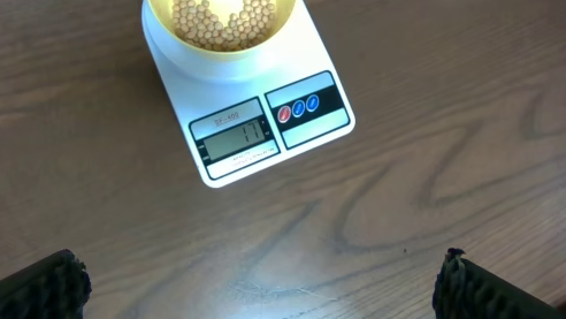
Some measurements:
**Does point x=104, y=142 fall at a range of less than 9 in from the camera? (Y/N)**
N

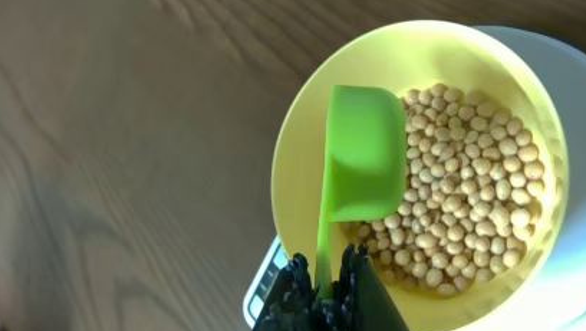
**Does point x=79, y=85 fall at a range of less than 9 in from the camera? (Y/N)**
N

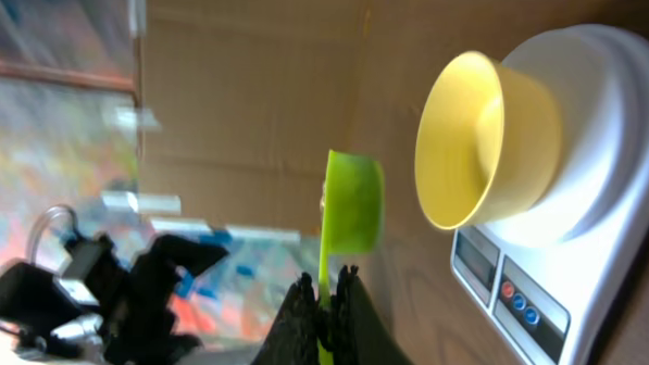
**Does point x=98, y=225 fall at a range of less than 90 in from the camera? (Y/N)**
Y

